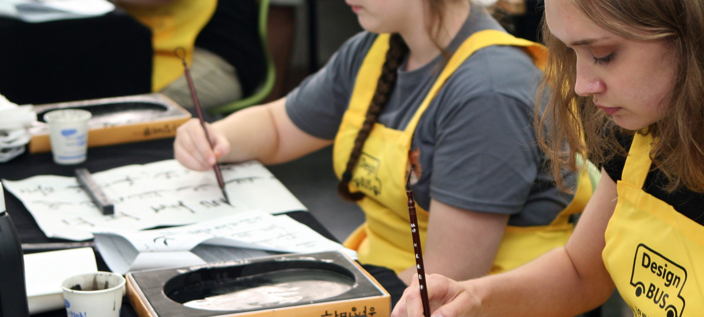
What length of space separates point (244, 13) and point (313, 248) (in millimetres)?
1951

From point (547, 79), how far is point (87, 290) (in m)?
0.60

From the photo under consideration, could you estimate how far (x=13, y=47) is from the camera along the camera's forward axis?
9.30 ft

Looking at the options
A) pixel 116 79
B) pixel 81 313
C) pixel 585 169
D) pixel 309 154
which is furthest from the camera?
pixel 309 154

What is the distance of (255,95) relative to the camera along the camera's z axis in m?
3.45

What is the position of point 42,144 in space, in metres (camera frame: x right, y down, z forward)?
(-0.57, -0.03, 1.98)

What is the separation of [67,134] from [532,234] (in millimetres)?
839

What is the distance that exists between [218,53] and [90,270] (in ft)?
6.56

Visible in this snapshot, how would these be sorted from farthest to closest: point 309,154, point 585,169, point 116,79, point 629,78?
point 309,154 → point 116,79 → point 585,169 → point 629,78

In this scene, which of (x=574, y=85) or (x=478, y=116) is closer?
(x=574, y=85)

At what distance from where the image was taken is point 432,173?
1.66m

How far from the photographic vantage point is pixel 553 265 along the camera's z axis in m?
1.32

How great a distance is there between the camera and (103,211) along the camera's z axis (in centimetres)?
165

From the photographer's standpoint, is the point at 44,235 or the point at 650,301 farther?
the point at 44,235

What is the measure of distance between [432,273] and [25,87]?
1.67 metres

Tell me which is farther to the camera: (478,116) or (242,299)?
(478,116)

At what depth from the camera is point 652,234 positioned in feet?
3.73

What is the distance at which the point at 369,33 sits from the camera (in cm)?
185

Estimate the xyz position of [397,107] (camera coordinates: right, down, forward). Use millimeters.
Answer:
(77, -85, 1758)

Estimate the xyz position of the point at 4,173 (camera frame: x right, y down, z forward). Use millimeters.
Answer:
(-601, 27, 1859)

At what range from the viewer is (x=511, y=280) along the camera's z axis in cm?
128

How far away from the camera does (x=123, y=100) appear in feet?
7.22

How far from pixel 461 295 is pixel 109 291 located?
40 centimetres
